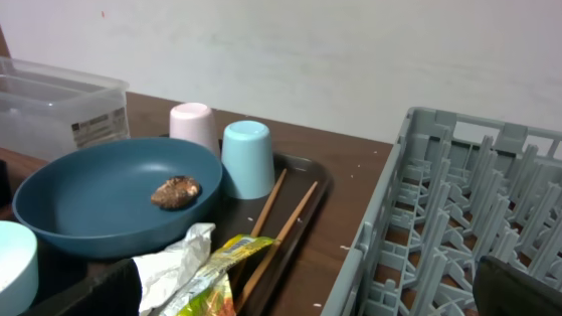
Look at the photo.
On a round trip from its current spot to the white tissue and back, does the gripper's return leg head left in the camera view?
No
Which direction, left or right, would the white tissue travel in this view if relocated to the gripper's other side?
Right
